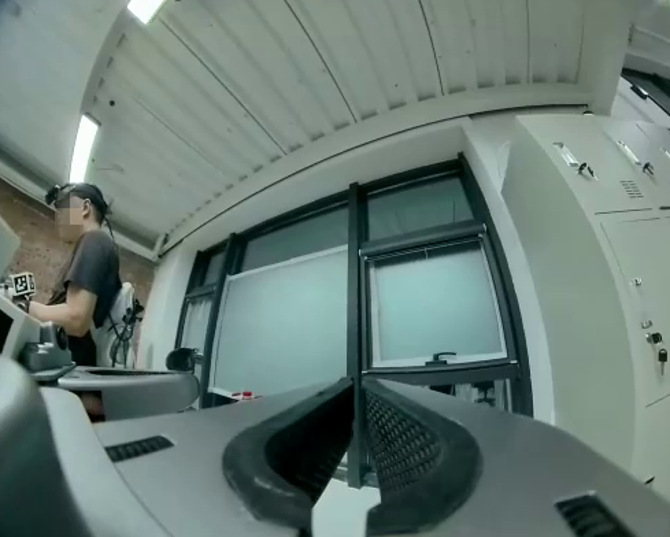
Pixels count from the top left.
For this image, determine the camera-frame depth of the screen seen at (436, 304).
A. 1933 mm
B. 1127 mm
B.
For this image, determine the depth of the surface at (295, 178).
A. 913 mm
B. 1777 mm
B.
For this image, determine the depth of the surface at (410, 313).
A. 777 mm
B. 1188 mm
B.
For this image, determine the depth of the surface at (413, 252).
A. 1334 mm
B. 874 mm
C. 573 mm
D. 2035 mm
A.
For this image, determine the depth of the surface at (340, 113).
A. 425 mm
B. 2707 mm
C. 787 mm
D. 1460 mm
D.
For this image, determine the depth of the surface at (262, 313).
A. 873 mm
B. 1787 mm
B.
